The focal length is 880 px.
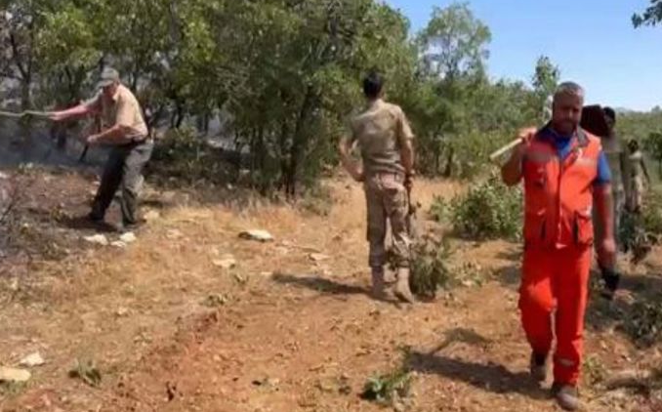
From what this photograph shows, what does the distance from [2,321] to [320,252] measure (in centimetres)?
318

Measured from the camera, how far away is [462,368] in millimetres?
5131

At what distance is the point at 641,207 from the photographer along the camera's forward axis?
8890 mm

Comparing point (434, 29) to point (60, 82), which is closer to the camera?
point (60, 82)

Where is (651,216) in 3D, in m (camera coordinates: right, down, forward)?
(3.59, 0.12, 9.75)

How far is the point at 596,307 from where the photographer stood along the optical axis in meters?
6.52

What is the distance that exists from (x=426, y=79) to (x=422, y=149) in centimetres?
146

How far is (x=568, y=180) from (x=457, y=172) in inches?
538

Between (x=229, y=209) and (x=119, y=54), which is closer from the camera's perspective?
(x=229, y=209)

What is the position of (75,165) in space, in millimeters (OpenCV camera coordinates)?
(-3316, -527, 11481)

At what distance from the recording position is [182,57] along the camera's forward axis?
10935 mm

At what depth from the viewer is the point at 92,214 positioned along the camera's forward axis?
804cm

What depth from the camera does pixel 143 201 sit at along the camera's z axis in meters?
9.63

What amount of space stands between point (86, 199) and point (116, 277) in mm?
2653

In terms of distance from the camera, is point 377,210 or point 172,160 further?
point 172,160

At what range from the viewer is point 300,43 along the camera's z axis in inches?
432

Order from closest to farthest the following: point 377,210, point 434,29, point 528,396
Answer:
point 528,396 → point 377,210 → point 434,29

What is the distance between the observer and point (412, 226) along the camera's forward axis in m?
6.83

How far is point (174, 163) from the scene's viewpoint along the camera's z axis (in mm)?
12689

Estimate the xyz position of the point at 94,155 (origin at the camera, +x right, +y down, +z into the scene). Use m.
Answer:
(-3.34, -0.71, 12.46)

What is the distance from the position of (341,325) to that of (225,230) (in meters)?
3.02

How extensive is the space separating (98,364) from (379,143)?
2528 mm

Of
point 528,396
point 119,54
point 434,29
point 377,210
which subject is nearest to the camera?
point 528,396
